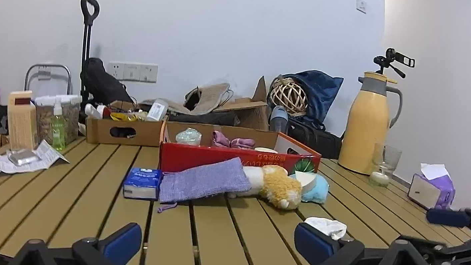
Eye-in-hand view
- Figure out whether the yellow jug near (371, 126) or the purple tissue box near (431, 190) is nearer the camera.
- the purple tissue box
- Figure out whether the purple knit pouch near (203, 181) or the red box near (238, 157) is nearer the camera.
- the purple knit pouch
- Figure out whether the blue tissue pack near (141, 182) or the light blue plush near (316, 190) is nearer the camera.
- the blue tissue pack
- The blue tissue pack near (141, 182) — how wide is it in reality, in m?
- 0.05 m
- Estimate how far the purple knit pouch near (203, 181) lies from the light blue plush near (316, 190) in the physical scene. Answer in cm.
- 20 cm
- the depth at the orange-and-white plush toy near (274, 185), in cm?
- 39 cm
